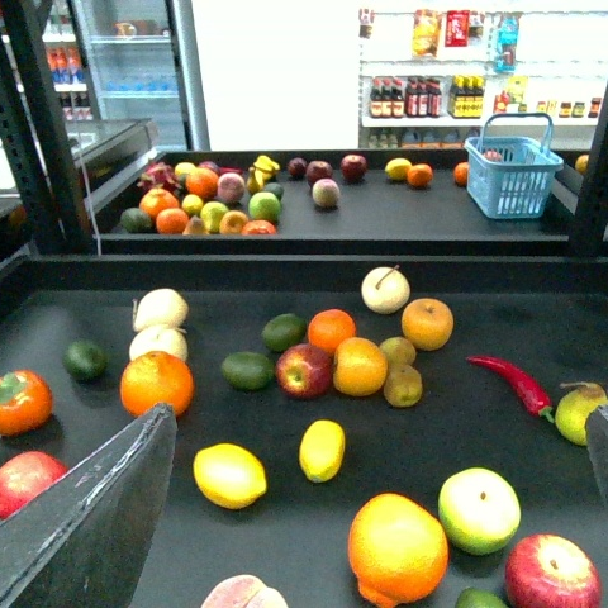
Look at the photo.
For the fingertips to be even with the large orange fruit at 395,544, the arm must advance 21.4 centimetres.
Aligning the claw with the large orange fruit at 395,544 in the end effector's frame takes 4.6 centimetres to the right and 34.4 centimetres down.
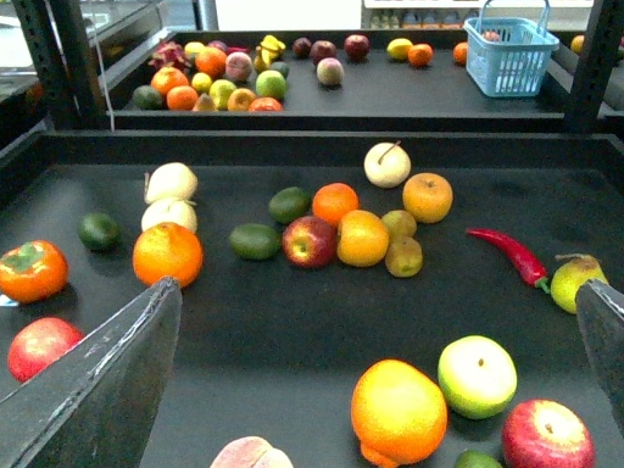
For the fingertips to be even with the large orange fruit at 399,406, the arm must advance 21.7 centimetres.
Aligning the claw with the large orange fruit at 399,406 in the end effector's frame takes 5.2 centimetres to the right and 34.0 centimetres down.
